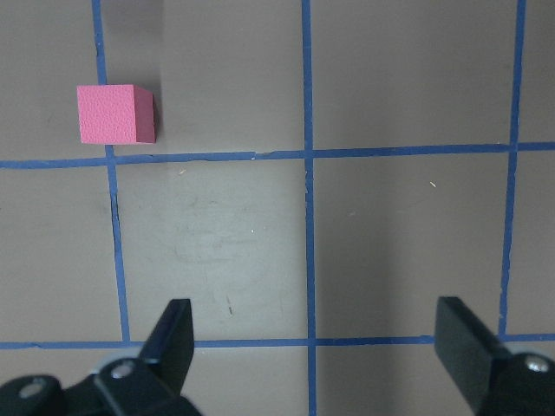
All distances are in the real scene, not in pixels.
| direct distance the spot at pixel (501, 373)–the spot at pixel (77, 337) | 550 mm |
| the spot at pixel (452, 186) to the spot at pixel (29, 129) straight line | 514 mm |
| Euclidean distance the spot at pixel (360, 237) to the spot at pixel (158, 125) | 279 mm |
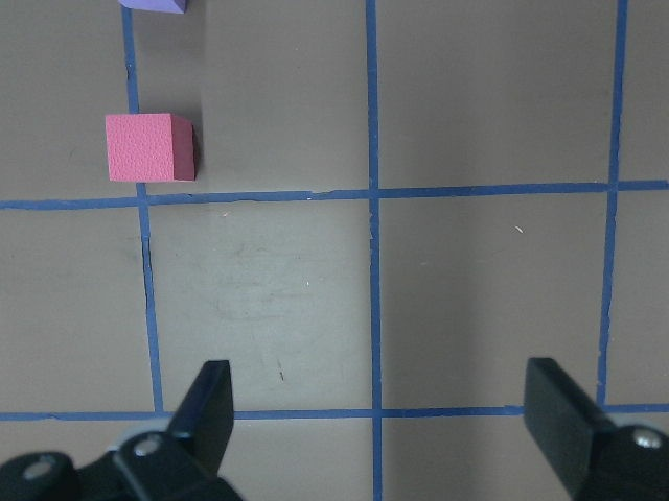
| direct distance the spot at pixel (73, 225)–the spot at pixel (602, 248) | 551 mm |
| the spot at pixel (143, 33) to the spot at pixel (590, 220) straight line | 487 mm |
| Euclidean distance the spot at pixel (482, 216) to the spot at pixel (604, 402) | 243 mm |
